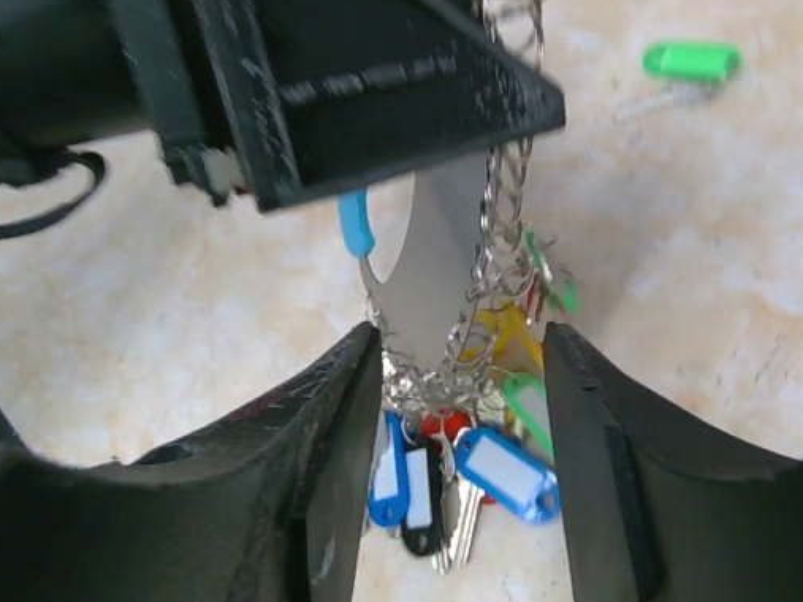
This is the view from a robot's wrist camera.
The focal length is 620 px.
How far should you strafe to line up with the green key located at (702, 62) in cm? Right 11.2 cm
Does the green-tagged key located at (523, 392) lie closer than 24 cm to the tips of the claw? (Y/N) Y
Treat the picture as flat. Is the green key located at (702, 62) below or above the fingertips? Above
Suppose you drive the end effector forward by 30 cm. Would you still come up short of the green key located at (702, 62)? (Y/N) N
